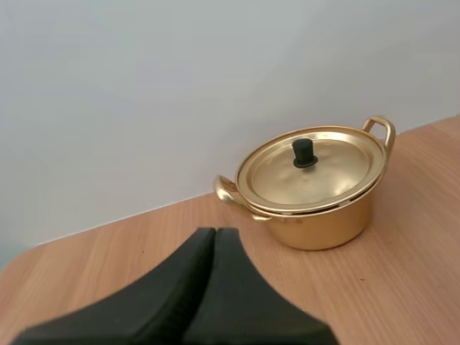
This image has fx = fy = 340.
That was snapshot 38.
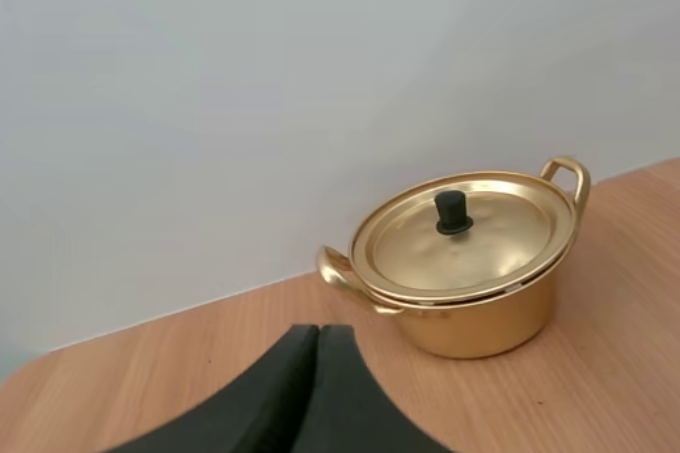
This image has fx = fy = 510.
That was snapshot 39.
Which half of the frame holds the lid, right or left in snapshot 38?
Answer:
right
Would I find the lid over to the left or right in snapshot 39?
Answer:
right
